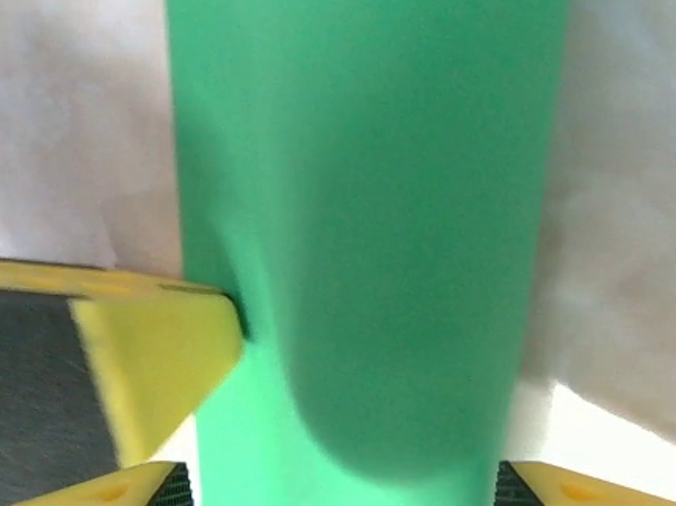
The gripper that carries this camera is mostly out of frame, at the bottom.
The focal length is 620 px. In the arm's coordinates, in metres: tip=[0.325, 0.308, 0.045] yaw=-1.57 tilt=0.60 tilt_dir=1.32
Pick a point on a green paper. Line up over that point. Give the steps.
Green paper: pixel (366, 22)
Where the gripper would land: (428, 405)
Gap right in the image ≈ -0.014 m
Gap up in the image ≈ 0.068 m
Image right, in the arm's axes = (cos(yaw), sin(yaw)) = (cos(-1.57), sin(-1.57)) = (0.001, -1.000)
Image up, in the arm's axes = (-sin(yaw), cos(yaw)) = (1.000, 0.001)
Move = gap right × image right + gap up × image up = -0.014 × (0.001, -1.000) + 0.068 × (1.000, 0.001) = (0.068, 0.014) m
New position = tip + move = (0.325, 0.308) + (0.068, 0.014) = (0.393, 0.322) m
Length of the move = √(0.068² + 0.014²) = 0.069 m
Lined up to begin with (within 0.02 m)? 0.069 ≥ 0.02, so no
